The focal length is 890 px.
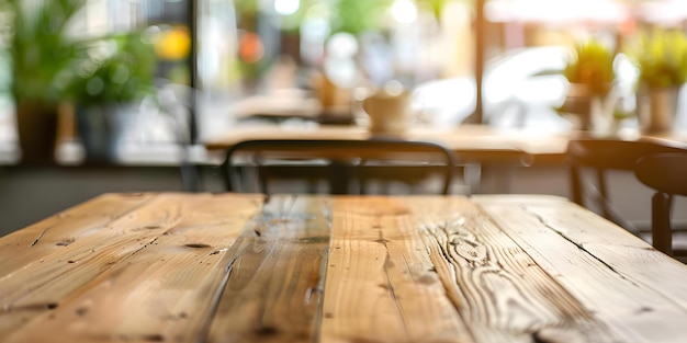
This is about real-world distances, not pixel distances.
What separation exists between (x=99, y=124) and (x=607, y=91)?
2.67 meters

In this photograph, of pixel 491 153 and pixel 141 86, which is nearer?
pixel 491 153

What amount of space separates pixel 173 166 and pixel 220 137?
6.53 ft

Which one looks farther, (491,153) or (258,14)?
(258,14)

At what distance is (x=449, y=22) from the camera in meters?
5.37

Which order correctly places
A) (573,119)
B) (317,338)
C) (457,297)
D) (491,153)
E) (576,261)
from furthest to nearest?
(573,119)
(491,153)
(576,261)
(457,297)
(317,338)

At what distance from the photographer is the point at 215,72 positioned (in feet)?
19.1

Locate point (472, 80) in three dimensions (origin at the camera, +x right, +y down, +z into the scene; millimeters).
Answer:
(684, -483, 4715)

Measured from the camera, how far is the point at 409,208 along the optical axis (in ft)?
5.38

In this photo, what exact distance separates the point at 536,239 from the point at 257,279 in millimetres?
489

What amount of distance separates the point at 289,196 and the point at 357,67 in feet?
13.7

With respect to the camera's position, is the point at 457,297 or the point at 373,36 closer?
the point at 457,297

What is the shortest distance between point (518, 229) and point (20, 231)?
30.4 inches

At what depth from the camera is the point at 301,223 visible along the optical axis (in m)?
1.47

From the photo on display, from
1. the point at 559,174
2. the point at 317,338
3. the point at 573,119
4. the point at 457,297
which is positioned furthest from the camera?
the point at 559,174

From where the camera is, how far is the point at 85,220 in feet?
4.88

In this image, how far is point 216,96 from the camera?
21.1 ft

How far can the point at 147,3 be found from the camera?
4848 millimetres

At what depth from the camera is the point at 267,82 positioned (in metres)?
7.11

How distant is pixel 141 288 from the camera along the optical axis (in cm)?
99

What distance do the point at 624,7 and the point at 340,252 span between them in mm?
3960

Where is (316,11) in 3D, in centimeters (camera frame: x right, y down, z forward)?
(-17, -100, 555)

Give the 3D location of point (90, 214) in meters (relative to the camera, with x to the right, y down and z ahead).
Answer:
(-0.45, 0.08, 1.57)
